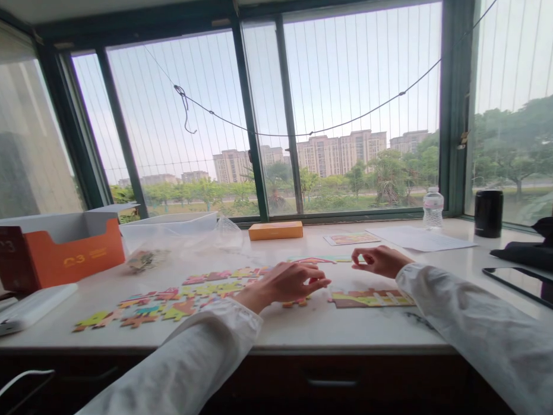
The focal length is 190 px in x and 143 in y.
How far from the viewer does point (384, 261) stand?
0.368 meters

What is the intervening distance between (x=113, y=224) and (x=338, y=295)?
28.31 inches

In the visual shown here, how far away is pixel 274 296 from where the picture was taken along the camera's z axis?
0.329 metres

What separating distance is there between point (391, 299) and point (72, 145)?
1.594m

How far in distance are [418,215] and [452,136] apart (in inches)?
20.53

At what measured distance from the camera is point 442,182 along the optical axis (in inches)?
35.24

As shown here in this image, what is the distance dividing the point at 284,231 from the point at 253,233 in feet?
0.421

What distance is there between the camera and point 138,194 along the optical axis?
3.785 feet

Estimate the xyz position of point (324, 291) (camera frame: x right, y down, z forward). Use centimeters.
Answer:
(9.9, 22.6, 38.0)

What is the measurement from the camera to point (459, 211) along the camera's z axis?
2.937 ft

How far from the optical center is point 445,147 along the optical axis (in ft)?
2.816

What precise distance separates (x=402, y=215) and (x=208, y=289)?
3.241 ft

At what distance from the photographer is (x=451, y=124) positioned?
82.5 cm

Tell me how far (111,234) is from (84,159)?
77.6 cm

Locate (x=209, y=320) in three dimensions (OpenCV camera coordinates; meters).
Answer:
(-0.093, 0.209, 0.273)

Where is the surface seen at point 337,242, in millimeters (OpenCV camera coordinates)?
(222, 168, 666)

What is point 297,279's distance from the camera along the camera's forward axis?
0.343 meters

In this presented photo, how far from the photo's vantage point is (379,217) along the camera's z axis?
989 millimetres
